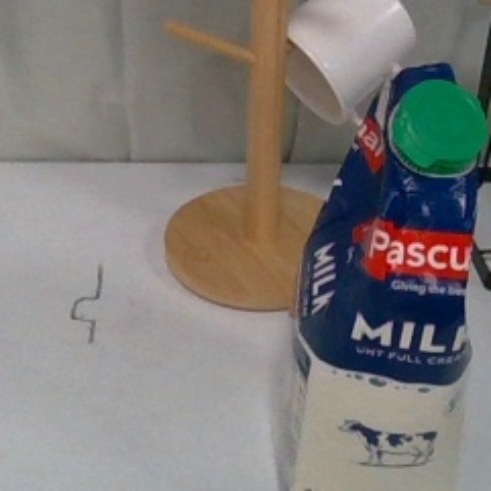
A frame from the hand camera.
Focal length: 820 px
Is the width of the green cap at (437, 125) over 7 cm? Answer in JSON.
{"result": false}
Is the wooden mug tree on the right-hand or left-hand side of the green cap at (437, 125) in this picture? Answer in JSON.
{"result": "left"}
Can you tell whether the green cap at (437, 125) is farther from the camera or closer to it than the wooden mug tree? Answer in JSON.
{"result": "closer"}
